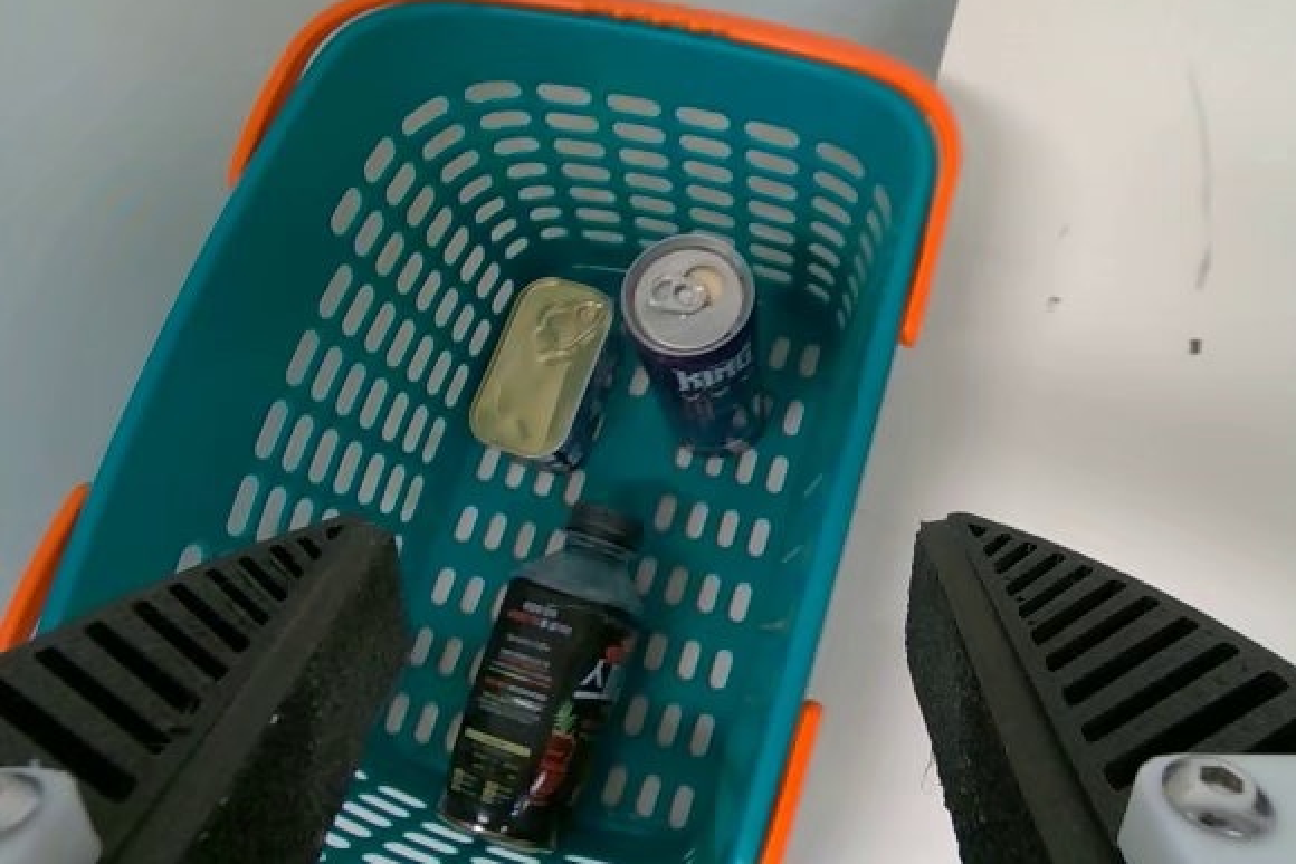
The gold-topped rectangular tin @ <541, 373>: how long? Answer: 0.10m.
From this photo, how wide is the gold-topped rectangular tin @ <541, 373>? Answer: 0.06m.
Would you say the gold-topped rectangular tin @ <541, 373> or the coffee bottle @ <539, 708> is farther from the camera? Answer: The gold-topped rectangular tin.
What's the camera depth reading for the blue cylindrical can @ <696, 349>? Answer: 0.35m.
